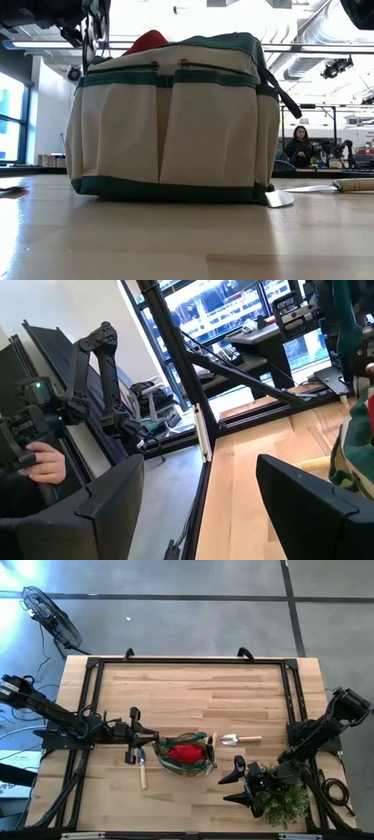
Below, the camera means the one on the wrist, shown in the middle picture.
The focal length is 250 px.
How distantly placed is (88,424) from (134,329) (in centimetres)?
140.3

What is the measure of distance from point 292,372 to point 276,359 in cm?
8.3

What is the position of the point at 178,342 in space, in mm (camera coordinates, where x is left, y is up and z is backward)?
(20, 182, -589)

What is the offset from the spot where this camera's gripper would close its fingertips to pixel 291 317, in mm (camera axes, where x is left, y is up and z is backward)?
(-126, 150, -216)

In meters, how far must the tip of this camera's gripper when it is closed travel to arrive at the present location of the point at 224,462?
0.451

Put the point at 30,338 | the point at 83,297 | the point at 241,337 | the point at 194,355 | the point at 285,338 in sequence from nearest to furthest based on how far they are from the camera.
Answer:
1. the point at 285,338
2. the point at 194,355
3. the point at 241,337
4. the point at 30,338
5. the point at 83,297

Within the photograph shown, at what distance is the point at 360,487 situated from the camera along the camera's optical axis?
0.198 meters

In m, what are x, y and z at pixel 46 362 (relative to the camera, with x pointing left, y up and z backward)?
(1.337, 0.551, -2.336)

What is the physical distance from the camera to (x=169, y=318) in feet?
1.882

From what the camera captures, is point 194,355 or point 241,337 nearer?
point 194,355

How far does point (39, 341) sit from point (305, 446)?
2550mm

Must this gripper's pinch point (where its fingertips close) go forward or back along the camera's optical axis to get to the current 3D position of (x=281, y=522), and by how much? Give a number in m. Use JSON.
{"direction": "back", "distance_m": 0.024}

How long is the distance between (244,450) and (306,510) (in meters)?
0.495

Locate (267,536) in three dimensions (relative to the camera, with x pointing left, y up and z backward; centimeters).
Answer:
(-10.7, -15.5, -33.5)

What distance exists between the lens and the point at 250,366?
0.996 m

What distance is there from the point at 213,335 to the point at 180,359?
2.881 meters

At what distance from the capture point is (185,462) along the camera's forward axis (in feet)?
2.091

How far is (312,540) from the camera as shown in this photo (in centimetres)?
7.0

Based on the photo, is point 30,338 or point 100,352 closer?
point 100,352

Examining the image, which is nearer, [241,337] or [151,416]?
[241,337]

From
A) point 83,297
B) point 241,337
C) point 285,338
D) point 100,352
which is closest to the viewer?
point 285,338

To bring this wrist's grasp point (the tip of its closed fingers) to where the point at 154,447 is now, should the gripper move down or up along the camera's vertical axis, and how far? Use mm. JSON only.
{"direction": "down", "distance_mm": 64}

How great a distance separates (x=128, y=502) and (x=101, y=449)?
2883 mm

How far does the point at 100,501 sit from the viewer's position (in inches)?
2.52

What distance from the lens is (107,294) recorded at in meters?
3.100

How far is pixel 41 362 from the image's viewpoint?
2379 millimetres

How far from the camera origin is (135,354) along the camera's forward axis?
10.739 ft
